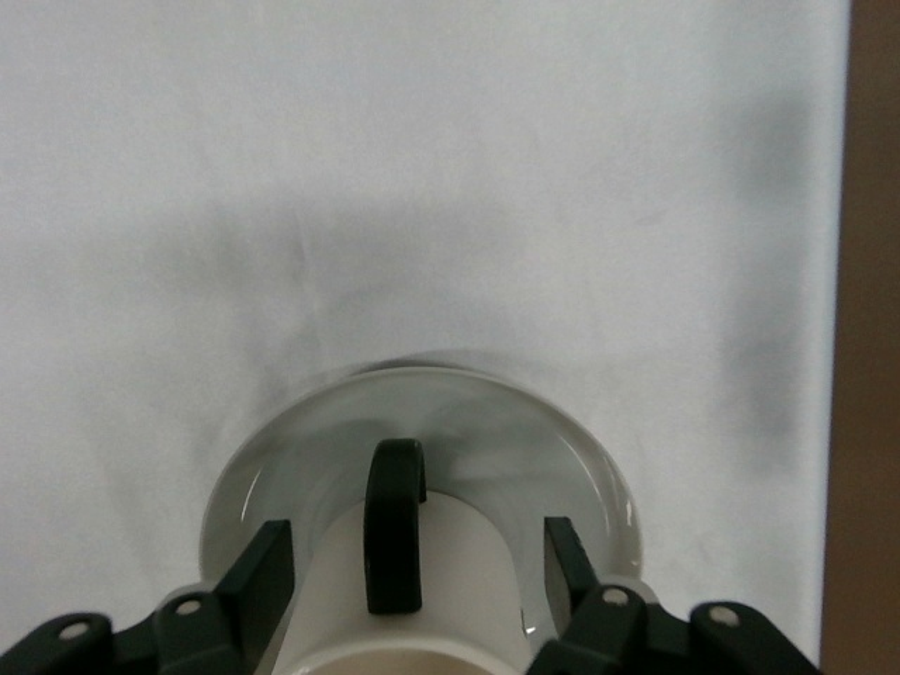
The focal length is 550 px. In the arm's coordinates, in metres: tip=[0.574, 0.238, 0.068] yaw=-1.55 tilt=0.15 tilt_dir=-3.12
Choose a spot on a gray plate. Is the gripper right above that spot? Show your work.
Gray plate: at (464, 423)
Spot straight below the gripper: (417, 537)
Offset right in the image ≈ 0.016 m
Offset up in the image ≈ 0.010 m
Image right, in the arm's axes = (cos(yaw), sin(yaw)) = (cos(-1.55), sin(-1.55)) = (0.021, -1.000)
Image up, in the arm's axes = (-sin(yaw), cos(yaw)) = (1.000, 0.021)
Move = offset right × image right + offset up × image up = 0.016 × (0.021, -1.000) + 0.010 × (1.000, 0.021) = (0.010, -0.016) m
New position = tip + move = (0.574, 0.238) + (0.010, -0.016) = (0.584, 0.222) m
Length of the move = √(0.010² + (-0.016)²) = 0.019 m
Lined up (within 0.02 m)? 0.019 < 0.02, so yes
